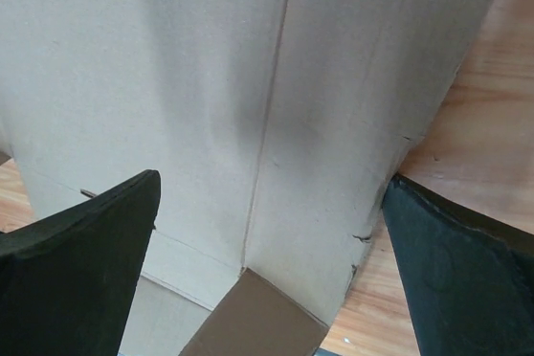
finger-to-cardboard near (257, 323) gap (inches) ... 3.6
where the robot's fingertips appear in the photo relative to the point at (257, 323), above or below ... above
